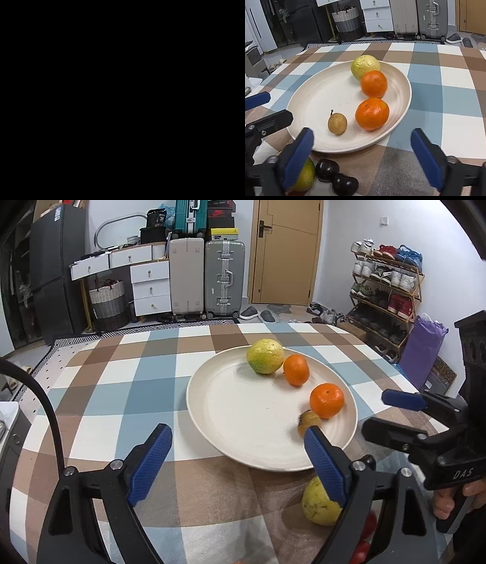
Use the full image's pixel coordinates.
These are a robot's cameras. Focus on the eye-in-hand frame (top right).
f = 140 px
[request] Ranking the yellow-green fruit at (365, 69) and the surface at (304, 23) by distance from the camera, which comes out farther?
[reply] surface at (304, 23)
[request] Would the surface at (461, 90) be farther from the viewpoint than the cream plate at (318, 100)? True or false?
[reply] false
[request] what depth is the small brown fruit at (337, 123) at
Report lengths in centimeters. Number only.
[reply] 17.4
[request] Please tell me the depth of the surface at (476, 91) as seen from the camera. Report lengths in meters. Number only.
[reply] 0.188
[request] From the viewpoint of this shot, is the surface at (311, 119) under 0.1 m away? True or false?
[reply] false
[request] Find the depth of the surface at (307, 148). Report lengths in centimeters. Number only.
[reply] 9.4
